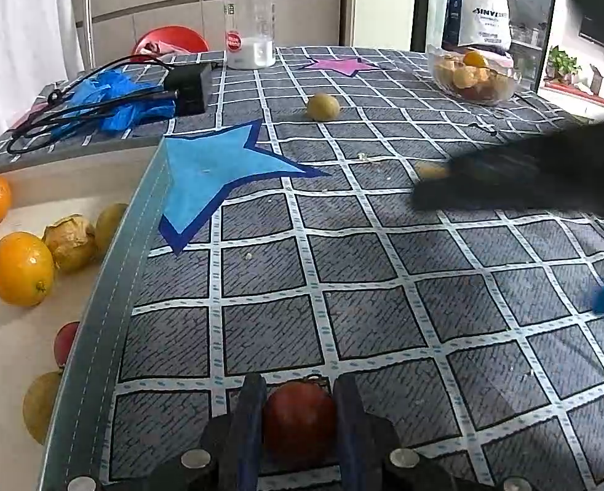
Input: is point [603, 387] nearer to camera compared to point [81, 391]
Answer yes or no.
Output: No.
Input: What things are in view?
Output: Small fruits, star shapes, a tray, a glass bowl, a jar, cables, a checked cloth, gripper
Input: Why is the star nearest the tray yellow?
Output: It isn't yellow; that star is light blue with a dark blue border.
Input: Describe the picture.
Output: A gripper holds a small red fruit over a table with a dark checked cloth, with star cutouts, a tray of fruit and a glass bowl around it.
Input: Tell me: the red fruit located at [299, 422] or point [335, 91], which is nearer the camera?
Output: The red fruit located at [299, 422].
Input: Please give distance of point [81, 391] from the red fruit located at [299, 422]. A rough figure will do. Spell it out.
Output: Seven centimetres.
